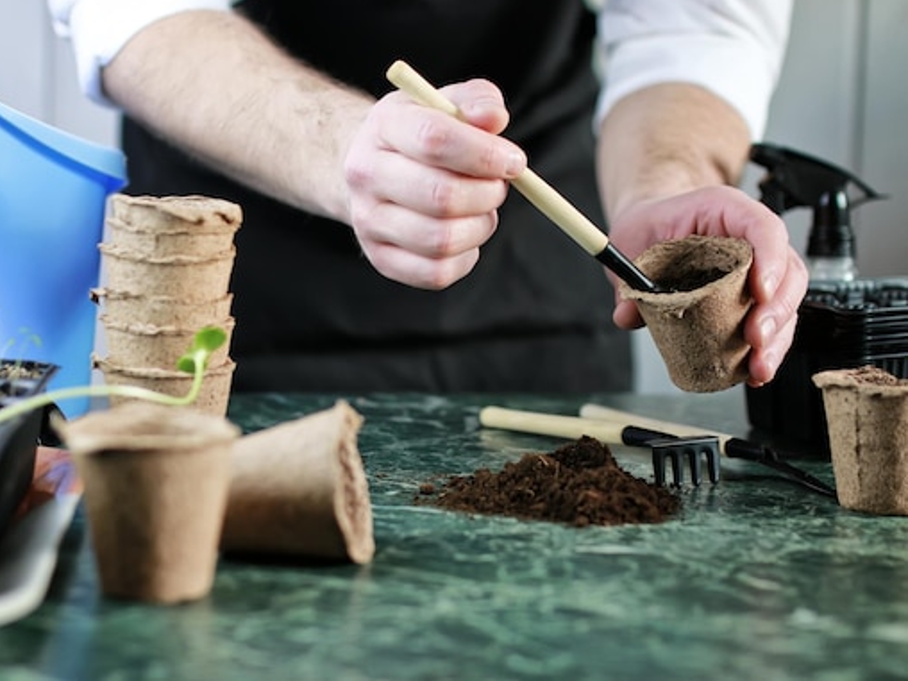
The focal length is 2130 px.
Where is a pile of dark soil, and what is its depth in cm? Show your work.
Pixel: (558, 490)
Edge pixels: (420, 487), (678, 497)
Apparent size = sqrt((678 - 420)^2 + (497 - 487)^2) = 258 px
True size: about 12.5 cm
Distance = focal length * true size / apparent size = 2130 * 12.5 / 258 = 103.2 cm
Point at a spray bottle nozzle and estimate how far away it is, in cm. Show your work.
Pixel: (814, 193)
Edge pixels: (753, 145), (853, 235)
Apparent size = sqrt((853 - 753)^2 + (235 - 145)^2) = 135 px
True size: about 8.2 cm
Distance = focal length * true size / apparent size = 2130 * 8.2 / 135 = 129.4 cm
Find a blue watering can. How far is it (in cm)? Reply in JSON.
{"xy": [0, 213], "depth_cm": 115.2}
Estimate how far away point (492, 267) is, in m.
1.525
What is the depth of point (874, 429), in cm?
102.4
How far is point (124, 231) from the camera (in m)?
1.076
